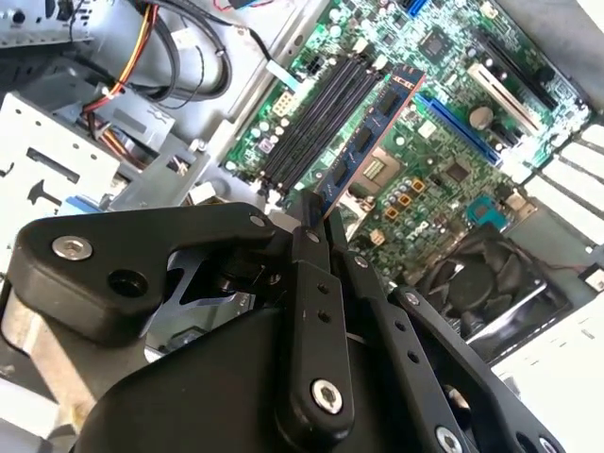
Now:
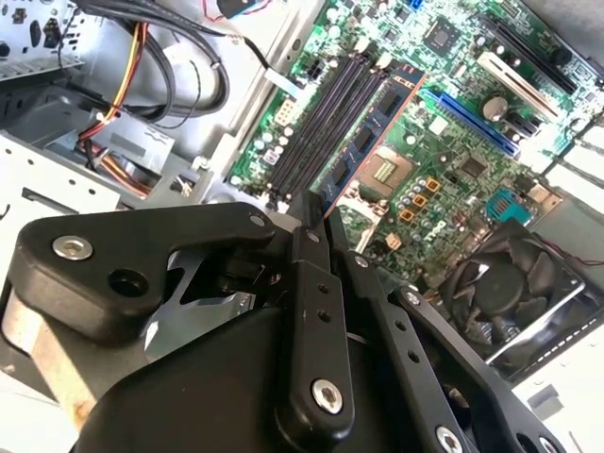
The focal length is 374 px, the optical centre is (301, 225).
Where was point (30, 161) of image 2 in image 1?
[38, 123]
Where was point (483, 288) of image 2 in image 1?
[457, 285]
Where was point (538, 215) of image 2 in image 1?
[514, 222]
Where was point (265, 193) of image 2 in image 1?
[258, 180]
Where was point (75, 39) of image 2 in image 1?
[87, 15]
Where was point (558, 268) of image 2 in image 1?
[524, 269]
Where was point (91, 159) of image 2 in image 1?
[92, 130]
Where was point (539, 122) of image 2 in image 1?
[521, 134]
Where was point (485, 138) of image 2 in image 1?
[470, 145]
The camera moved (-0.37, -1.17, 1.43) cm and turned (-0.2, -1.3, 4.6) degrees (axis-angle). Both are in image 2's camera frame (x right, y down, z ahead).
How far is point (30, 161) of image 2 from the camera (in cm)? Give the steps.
Same point in image 1: (38, 123)
Lens distortion: small
Without the rotation = (38, 123) rotated by (0.2, 1.3, -4.6) degrees = (43, 144)
Parallax in y = 144 - 161 = -17 px
Pixels from centre = 144 - 225 = -81 px
Depth = (focal length · move down - pixels from centre · move ahead) / parallax = (374 · (-1.17) - (-81) · 1.43) / (-17) = (-437.58 - (-115.83)) / (-17) = -321.75 / (-17) = 18.9 cm
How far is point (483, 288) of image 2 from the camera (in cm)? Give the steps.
Same point in image 1: (457, 285)
Lens distortion: small
Without the rotation = (457, 285) rotated by (0.2, 1.3, -4.6) degrees = (471, 271)
Parallax in y = 271 - 288 = -17 px
Pixels from centre = 271 - 225 = 46 px
Depth = (focal length · move down - pixels from centre · move ahead) / parallax = (374 · (-1.17) - 46 · 1.43) / (-17) = (-437.58 - 65.78) / (-17) = -503.36 / (-17) = 29.6 cm
